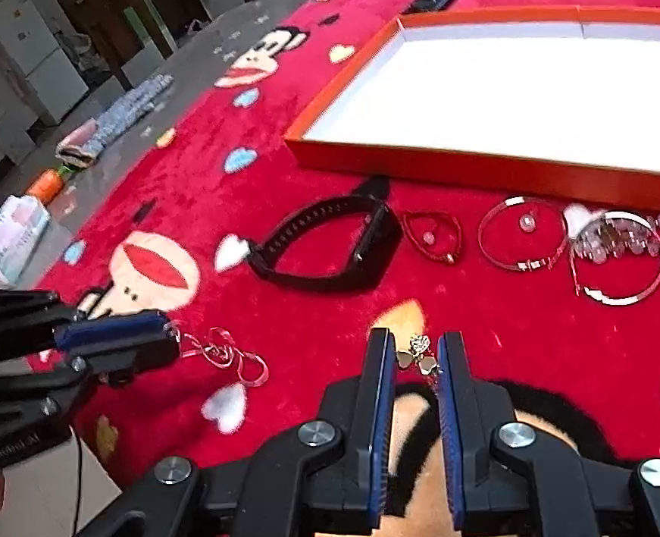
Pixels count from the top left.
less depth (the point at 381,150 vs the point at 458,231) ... the point at 458,231
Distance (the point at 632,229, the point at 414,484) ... 16.1 centimeters
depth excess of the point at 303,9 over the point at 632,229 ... 41.1 centimeters
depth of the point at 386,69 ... 39.7 centimeters
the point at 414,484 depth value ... 18.2 centimeters
